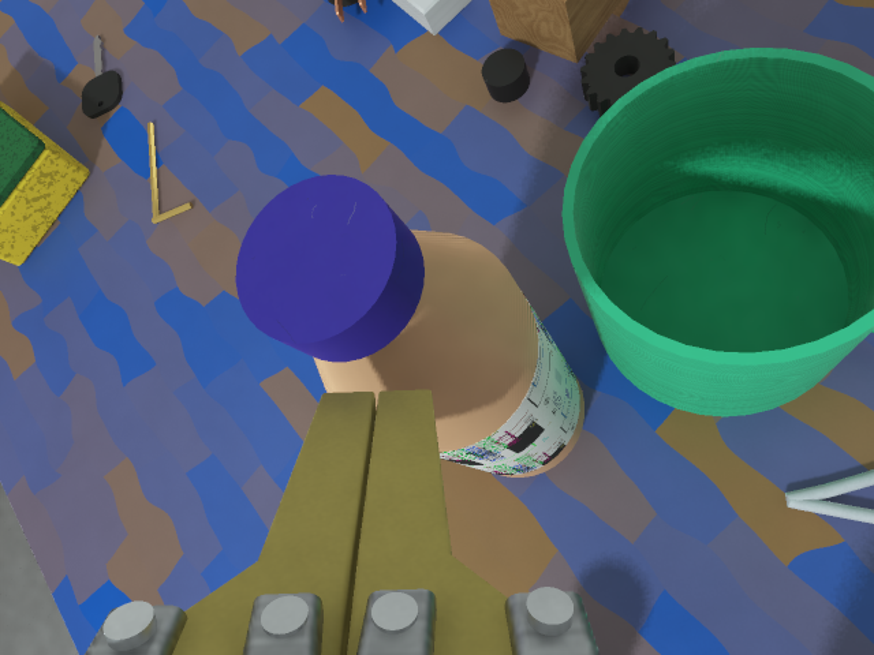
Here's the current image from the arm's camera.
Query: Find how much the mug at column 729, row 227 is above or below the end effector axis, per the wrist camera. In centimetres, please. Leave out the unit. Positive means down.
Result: -0.2
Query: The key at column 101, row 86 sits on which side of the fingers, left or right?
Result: left
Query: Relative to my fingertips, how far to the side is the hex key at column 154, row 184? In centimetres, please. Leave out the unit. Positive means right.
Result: -13.8
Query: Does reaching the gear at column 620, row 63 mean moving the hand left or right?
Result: right
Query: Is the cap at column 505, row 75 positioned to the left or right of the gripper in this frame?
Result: right
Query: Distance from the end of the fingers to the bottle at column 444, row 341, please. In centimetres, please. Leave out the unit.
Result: 2.4
